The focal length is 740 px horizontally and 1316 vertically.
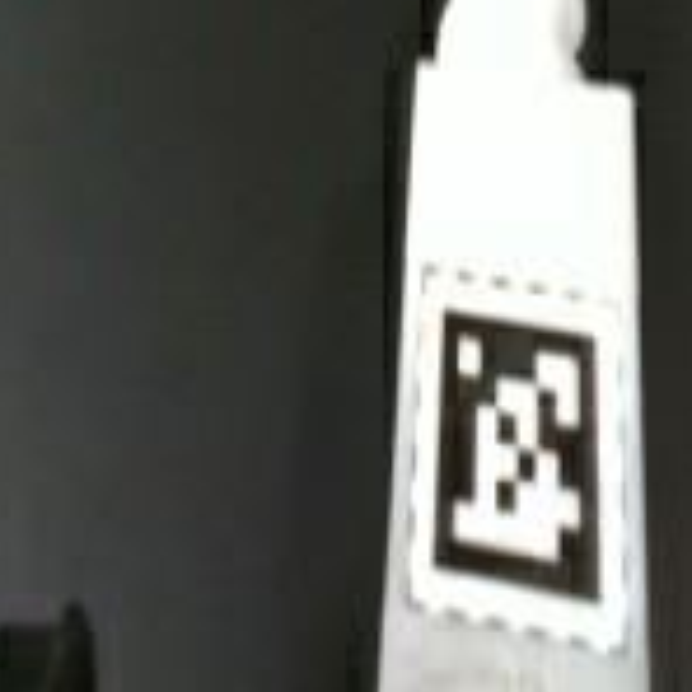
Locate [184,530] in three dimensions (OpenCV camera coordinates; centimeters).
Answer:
(-2.6, 1.7, 12.0)

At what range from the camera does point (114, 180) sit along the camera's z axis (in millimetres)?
135

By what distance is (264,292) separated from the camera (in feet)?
0.425

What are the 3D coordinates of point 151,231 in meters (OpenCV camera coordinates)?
(-0.035, -0.012, 0.133)

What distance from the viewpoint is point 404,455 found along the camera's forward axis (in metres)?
0.090

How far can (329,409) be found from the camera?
4.89 inches

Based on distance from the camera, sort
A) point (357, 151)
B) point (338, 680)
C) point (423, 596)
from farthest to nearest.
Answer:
point (357, 151), point (338, 680), point (423, 596)

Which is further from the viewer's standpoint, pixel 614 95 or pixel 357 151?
pixel 357 151

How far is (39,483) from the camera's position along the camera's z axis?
123mm

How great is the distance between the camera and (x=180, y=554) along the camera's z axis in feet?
0.392

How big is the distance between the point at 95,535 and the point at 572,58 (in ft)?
0.284

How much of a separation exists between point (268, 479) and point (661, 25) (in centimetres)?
8.8

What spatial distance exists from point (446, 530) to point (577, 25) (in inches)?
2.18

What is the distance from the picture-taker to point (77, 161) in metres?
0.137

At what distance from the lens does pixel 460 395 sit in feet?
0.298

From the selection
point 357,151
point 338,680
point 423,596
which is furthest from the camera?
point 357,151

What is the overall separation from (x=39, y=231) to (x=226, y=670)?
0.188 feet

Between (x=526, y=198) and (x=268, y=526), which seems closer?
(x=526, y=198)

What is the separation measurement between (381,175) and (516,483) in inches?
2.17

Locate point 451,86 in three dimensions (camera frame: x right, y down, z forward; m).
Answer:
(0.015, -0.020, 0.102)

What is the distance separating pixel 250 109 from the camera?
0.453 feet

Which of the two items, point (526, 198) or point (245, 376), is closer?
point (526, 198)
